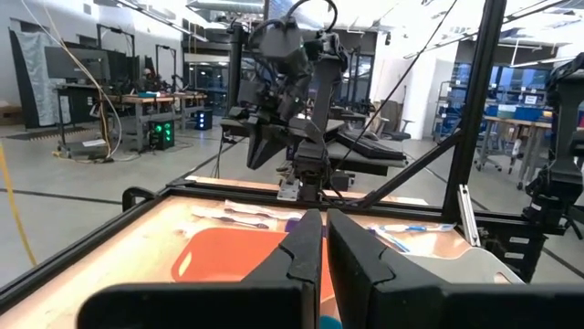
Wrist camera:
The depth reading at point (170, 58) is 4.96 m.
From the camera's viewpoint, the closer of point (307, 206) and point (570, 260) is point (307, 206).
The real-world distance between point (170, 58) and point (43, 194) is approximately 3.14 m.
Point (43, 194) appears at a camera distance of 2.61 m.
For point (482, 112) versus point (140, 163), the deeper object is point (140, 163).
